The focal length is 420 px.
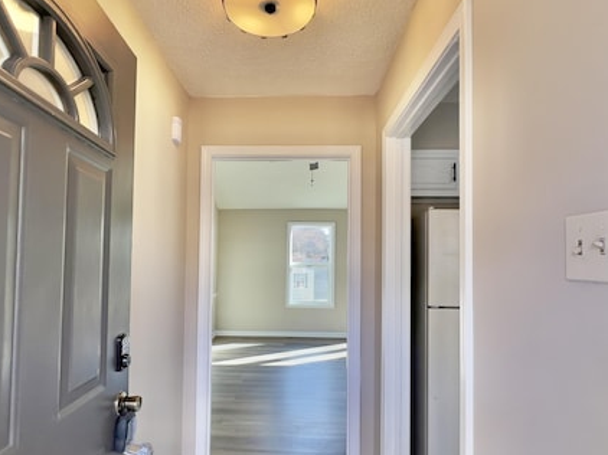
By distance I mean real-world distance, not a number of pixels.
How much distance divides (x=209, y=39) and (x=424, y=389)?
2.14 meters

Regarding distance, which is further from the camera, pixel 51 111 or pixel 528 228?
pixel 528 228

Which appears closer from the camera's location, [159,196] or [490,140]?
[490,140]

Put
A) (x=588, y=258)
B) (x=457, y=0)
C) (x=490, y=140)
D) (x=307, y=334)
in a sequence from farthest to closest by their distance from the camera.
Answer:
(x=307, y=334), (x=457, y=0), (x=490, y=140), (x=588, y=258)

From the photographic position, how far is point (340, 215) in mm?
7423

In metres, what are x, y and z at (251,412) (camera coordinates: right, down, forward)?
(-0.48, 1.65, 3.62)

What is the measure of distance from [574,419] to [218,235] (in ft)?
22.7

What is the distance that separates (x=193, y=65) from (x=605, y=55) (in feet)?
6.68

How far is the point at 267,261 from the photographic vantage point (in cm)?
746

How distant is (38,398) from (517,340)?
3.24ft

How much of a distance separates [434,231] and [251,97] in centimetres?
140

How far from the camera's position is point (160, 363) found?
6.86 feet

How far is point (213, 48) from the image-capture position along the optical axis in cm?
215

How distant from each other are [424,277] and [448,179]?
67 cm

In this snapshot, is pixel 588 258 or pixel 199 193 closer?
pixel 588 258

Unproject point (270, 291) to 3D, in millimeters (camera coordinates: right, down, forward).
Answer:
(-624, 1163, 7429)

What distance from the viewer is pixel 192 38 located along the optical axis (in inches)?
81.3

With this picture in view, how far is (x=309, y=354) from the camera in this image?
6023 mm

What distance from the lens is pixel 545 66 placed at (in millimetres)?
884

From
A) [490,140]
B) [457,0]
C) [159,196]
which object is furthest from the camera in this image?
[159,196]

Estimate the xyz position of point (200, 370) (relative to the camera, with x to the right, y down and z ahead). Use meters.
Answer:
(-0.65, 0.91, 2.56)

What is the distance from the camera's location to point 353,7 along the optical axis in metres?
1.87

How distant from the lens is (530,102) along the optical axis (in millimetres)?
930
